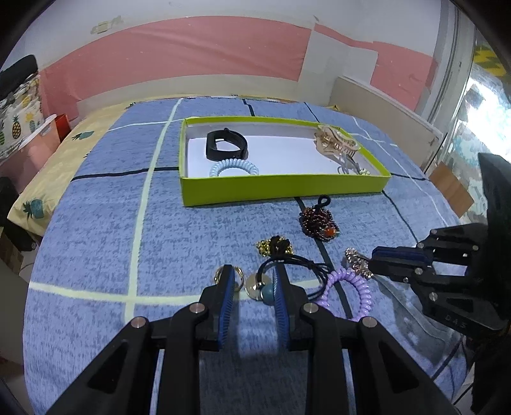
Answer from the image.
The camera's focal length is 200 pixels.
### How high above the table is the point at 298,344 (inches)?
The point at 298,344 is 2.4 inches above the table.

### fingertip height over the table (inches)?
The tool tip's height over the table is 0.6 inches.

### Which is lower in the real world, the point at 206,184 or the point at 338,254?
Of the point at 206,184 and the point at 338,254, the point at 338,254 is lower.

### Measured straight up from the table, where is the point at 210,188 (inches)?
Relative to the table, the height of the point at 210,188 is 0.8 inches.

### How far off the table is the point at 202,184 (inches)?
The point at 202,184 is 1.0 inches above the table.

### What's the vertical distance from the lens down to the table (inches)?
The lens's height over the table is 5.4 inches.

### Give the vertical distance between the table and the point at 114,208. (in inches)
Measured up from the table, the point at 114,208 is at 0.0 inches.

